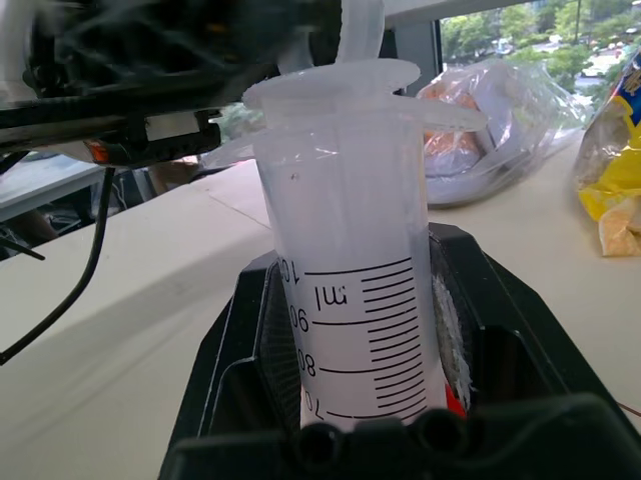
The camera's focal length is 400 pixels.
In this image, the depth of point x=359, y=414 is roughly 8.1 centimetres.
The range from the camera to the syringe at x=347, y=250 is 7.5 centimetres.
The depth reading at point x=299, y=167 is 7.4 centimetres.
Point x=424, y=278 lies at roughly 8.1 centimetres from the camera.
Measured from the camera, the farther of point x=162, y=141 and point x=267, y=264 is point x=162, y=141.
